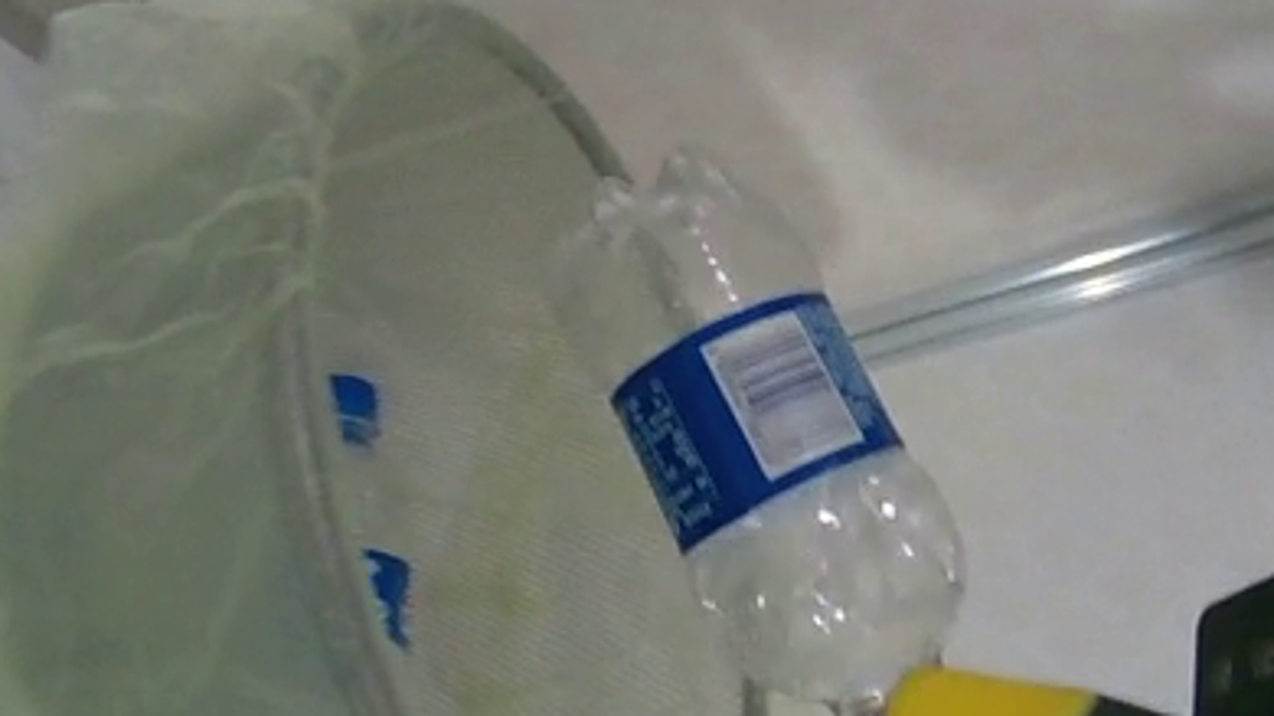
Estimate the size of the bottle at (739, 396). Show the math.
Physical size: about 12.7 cm
Endpoints: (626, 184), (894, 686)
Size in the image = sqrt((894 - 626)^2 + (686 - 184)^2) = 569 px
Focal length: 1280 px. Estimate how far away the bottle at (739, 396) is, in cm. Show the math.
Distance = focal length * physical size / size in the image = 1280 * 12.7 / 569 = 28.6 cm
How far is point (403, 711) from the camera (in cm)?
24.4
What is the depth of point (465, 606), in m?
0.502
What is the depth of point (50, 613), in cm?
26.9
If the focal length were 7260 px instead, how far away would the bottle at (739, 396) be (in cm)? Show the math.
Distance = focal length * physical size / size in the image = 7260 * 12.7 / 569 = 162.0 cm
